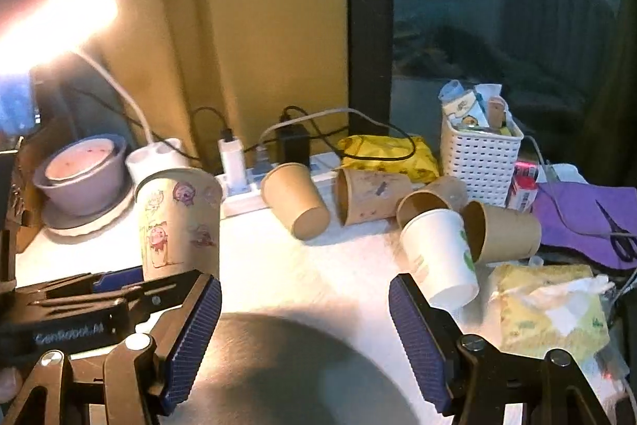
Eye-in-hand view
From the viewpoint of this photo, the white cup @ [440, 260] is 27.1 cm away.
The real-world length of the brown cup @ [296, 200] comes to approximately 10.1 cm.
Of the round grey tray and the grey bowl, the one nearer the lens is the round grey tray.
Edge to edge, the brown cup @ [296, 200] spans 6.3 cm.
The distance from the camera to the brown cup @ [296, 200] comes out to 37.3 cm.
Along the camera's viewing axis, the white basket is 36.1 cm out.
